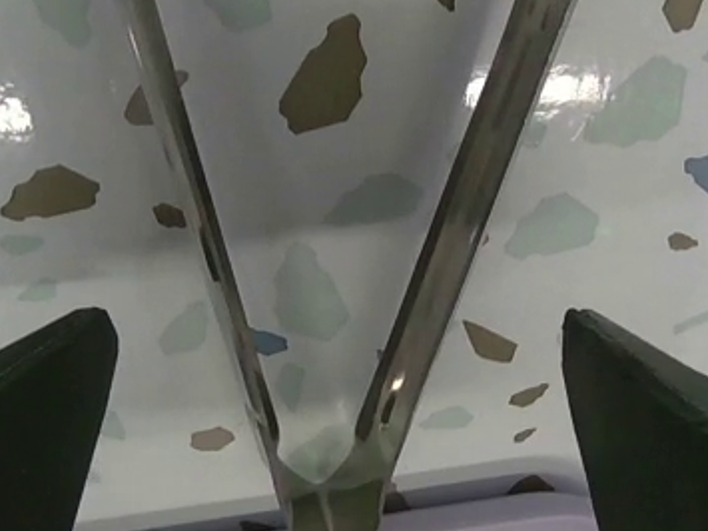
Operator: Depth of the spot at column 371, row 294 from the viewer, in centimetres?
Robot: 17.7
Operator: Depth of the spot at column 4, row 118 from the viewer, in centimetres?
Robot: 14.3
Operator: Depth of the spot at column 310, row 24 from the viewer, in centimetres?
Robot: 14.2
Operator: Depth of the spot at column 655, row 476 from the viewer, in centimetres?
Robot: 10.3
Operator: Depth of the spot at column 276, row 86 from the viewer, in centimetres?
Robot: 14.7
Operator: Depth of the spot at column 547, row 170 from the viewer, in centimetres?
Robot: 16.6
